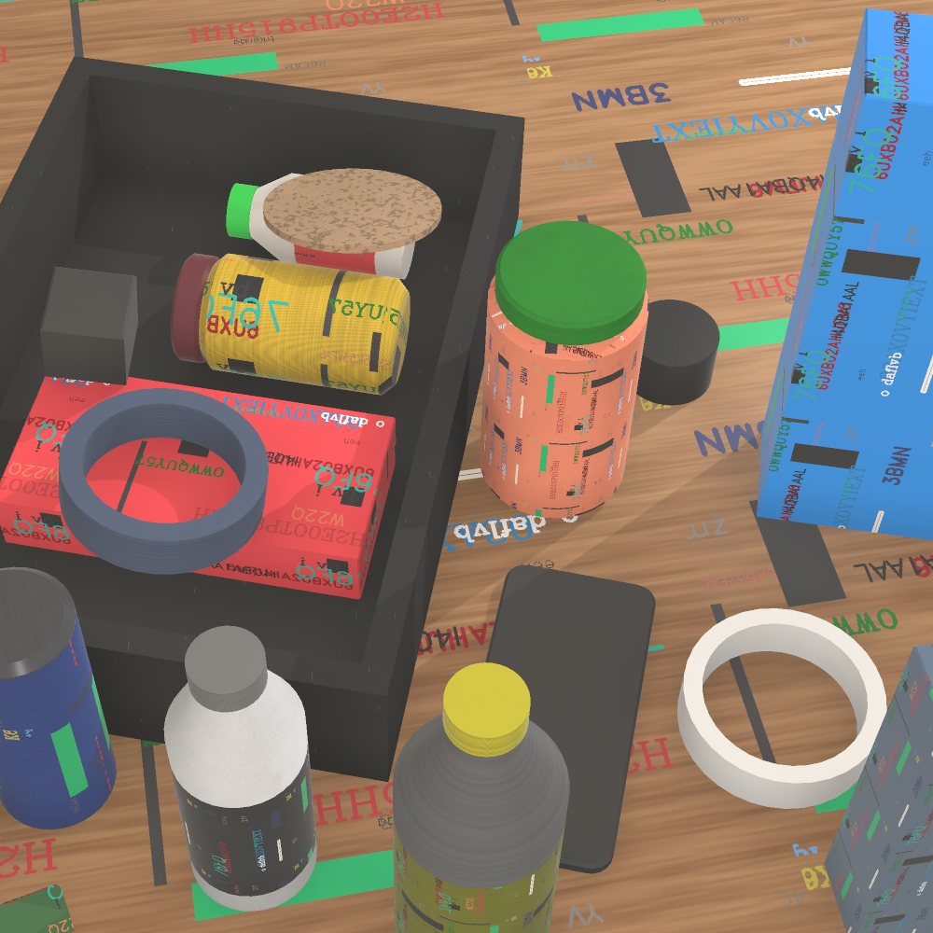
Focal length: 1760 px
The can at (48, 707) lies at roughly 0.71 m from the camera.
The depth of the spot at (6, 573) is 0.71 m.
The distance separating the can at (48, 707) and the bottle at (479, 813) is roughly 0.19 m.
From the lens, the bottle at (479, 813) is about 0.62 m away.
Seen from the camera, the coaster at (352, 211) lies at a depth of 0.94 m.
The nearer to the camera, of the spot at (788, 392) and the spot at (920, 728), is the spot at (920, 728).
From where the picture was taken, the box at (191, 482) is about 0.86 m away.
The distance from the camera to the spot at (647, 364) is 0.93 m.
